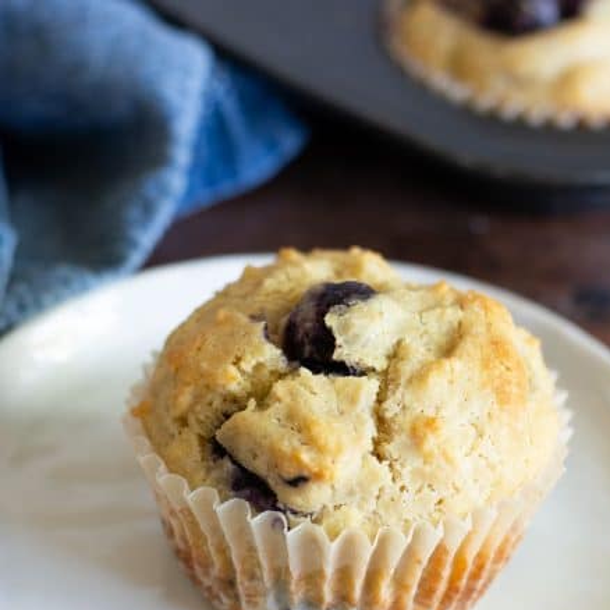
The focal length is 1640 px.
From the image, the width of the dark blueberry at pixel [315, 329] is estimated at 14 millimeters.
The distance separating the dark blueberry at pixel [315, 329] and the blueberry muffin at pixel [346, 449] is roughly 23 millimeters.
